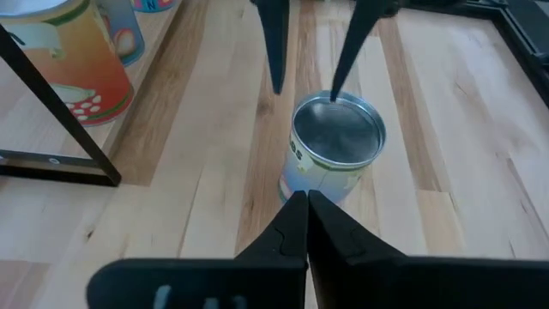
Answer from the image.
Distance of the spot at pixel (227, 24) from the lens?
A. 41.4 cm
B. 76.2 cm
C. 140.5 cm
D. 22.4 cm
A.
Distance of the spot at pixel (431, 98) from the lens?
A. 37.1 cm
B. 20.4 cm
A.
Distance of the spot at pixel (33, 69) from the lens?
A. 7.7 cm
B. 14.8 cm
B.
